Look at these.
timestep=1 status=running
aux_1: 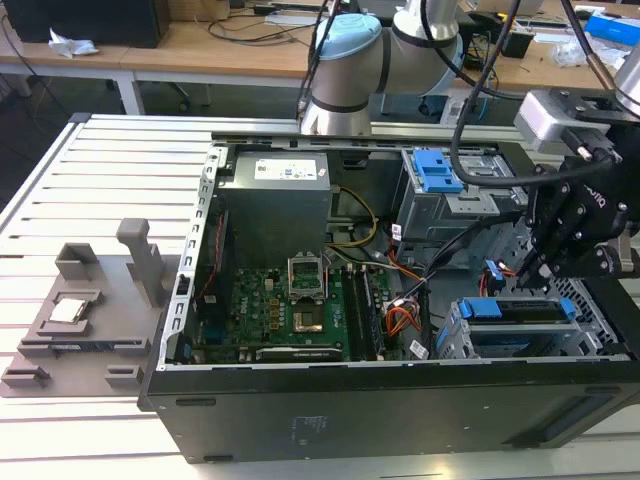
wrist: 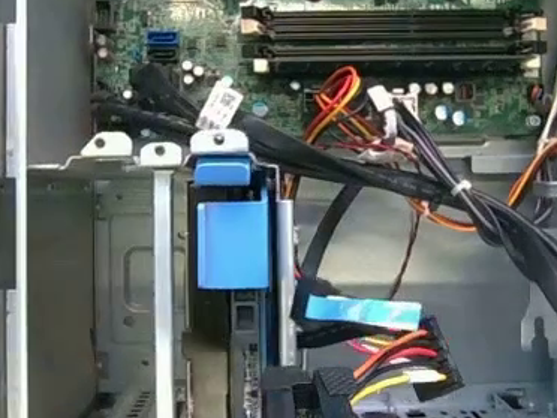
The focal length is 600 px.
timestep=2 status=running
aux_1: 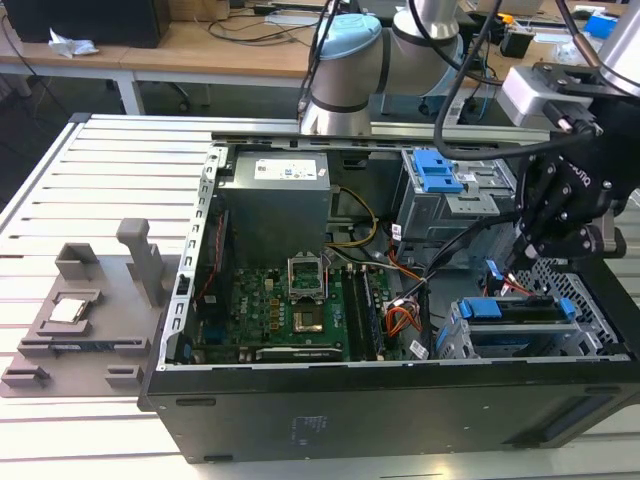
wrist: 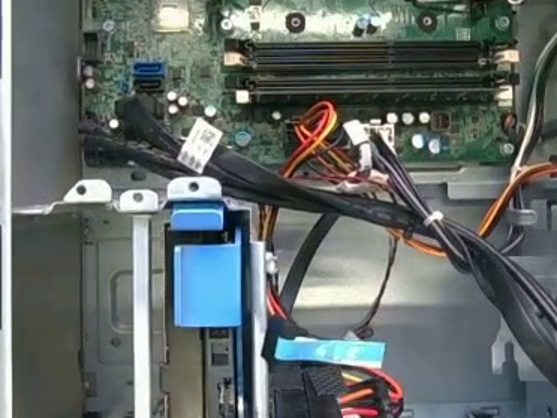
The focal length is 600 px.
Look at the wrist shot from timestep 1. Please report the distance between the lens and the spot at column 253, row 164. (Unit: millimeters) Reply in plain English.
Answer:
It's roughly 182 mm from the lens.
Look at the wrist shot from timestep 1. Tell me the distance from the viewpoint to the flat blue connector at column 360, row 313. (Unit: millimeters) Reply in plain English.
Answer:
The flat blue connector at column 360, row 313 sits about 172 mm away.
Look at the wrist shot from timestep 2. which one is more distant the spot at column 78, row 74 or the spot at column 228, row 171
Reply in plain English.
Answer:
the spot at column 78, row 74
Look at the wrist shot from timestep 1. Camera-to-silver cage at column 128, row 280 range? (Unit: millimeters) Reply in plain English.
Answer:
Somewhere near 334 mm.
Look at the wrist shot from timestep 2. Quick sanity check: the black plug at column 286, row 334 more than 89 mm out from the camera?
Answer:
Yes.
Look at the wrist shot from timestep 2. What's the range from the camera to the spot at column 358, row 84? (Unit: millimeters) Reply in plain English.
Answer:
About 320 mm from the camera.
